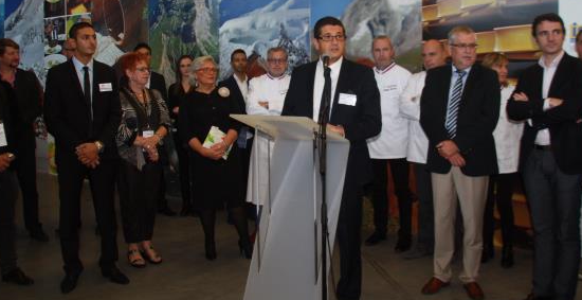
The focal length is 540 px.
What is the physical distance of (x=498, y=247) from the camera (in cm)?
483

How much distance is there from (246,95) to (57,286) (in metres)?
2.37

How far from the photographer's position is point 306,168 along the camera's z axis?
8.18ft

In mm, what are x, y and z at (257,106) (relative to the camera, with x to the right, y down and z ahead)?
(-300, -391, 4886)

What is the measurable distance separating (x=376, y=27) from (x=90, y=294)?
376 centimetres

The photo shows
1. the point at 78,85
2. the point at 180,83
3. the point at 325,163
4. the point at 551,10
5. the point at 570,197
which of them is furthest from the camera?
the point at 180,83

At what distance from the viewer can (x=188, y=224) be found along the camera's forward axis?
6.01 meters

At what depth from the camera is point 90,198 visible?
7.53 m

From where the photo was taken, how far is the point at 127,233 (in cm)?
442

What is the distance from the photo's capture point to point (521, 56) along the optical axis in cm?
464

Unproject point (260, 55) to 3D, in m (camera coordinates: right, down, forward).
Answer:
(-0.37, -1.17, 6.74)

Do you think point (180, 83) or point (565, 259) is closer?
point (565, 259)

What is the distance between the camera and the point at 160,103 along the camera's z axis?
14.4 feet

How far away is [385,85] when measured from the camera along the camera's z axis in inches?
186

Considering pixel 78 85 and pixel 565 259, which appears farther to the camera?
pixel 78 85

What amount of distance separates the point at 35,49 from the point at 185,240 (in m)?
6.08

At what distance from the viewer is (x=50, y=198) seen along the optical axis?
7.55 m

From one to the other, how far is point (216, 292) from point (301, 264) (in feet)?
4.78

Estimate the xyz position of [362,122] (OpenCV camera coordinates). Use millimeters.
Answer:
(390, -150, 2946)

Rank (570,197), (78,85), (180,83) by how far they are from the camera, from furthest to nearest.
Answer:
1. (180,83)
2. (78,85)
3. (570,197)

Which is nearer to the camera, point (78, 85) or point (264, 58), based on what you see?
point (78, 85)

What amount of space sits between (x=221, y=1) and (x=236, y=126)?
3152mm

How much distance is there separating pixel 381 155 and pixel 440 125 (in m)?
1.32
